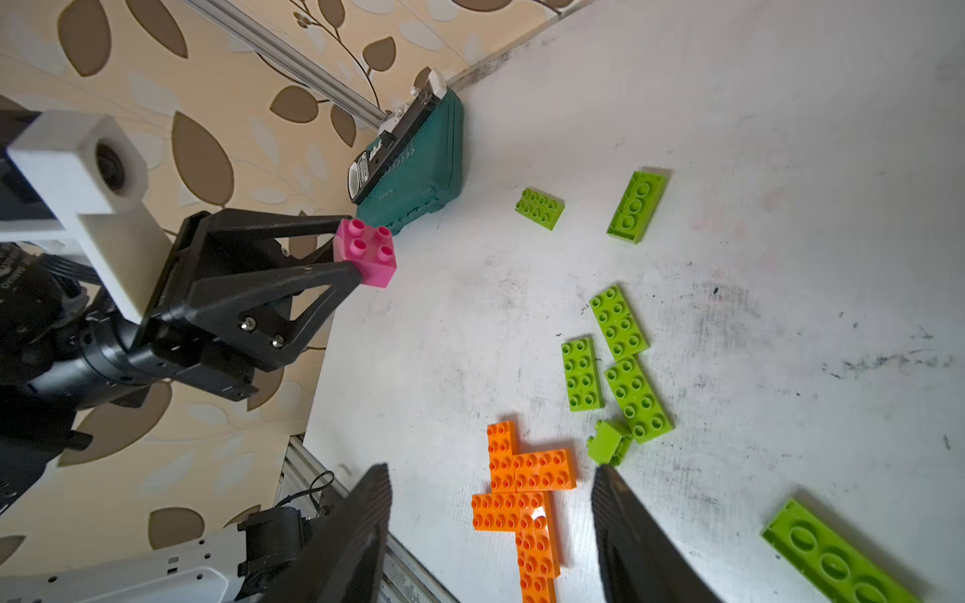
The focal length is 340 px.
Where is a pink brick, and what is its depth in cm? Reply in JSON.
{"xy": [363, 245], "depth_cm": 22.3}
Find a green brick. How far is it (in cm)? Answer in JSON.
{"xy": [645, 189], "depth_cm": 33.1}
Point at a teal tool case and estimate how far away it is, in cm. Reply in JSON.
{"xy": [420, 183], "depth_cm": 52.0}
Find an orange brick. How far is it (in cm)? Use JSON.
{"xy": [541, 470], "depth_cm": 32.7}
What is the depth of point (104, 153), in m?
0.168
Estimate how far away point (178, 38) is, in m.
0.605
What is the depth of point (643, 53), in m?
0.376
